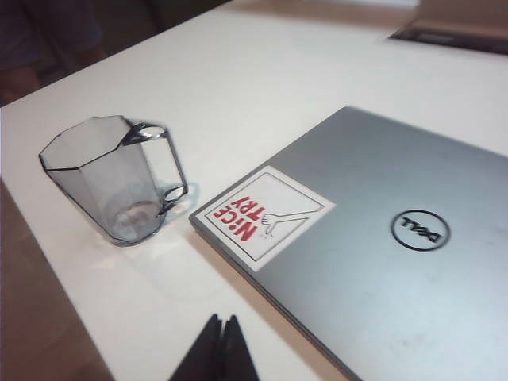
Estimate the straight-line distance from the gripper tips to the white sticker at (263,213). 22.3 cm
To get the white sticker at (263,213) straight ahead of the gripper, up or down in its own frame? down
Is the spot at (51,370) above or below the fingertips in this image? below
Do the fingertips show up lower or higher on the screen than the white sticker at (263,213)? lower
